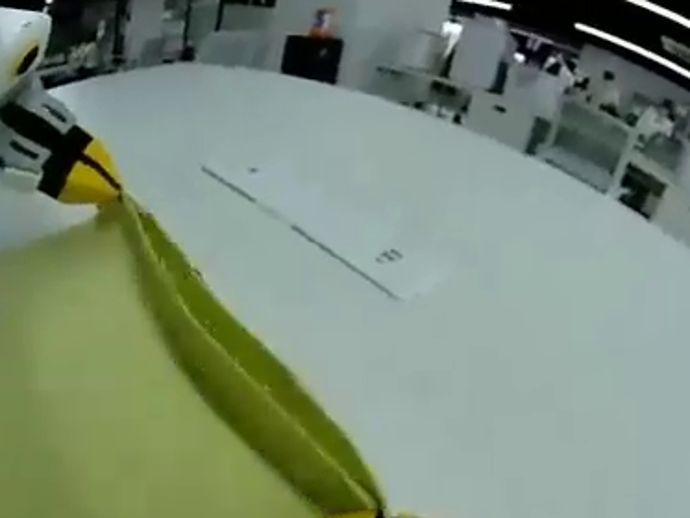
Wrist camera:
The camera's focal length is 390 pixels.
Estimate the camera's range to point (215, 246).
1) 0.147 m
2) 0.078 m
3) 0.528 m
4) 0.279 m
4
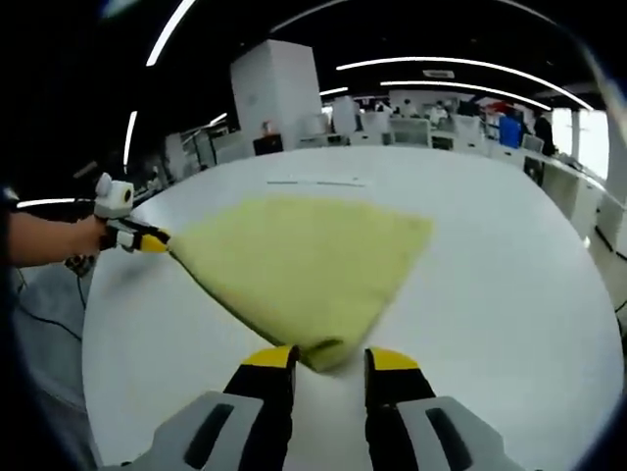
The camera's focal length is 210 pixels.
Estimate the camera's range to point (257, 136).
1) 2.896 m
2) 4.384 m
1
